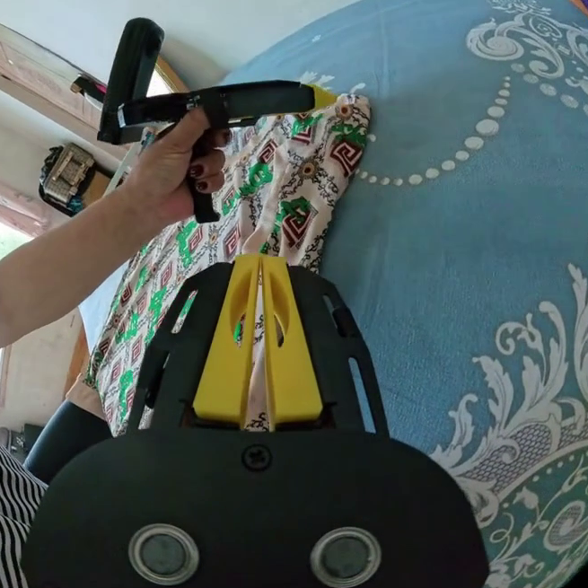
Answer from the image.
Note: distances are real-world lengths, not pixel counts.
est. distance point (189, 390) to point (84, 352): 467 cm.
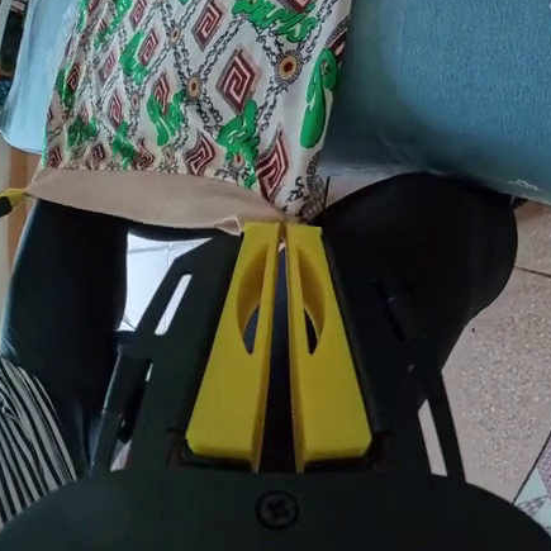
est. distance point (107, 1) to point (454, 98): 70 cm.
